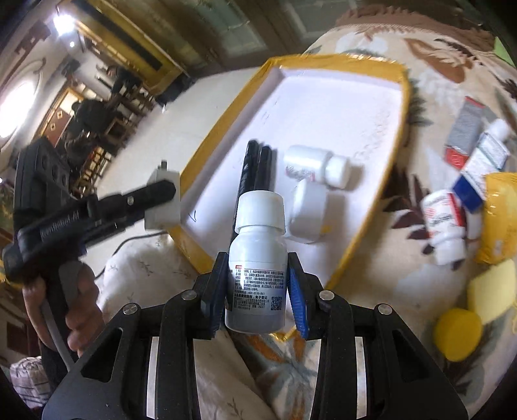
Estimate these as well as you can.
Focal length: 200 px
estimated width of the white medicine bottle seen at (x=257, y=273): 3 centimeters.
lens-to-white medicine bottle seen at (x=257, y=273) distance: 10 centimeters.
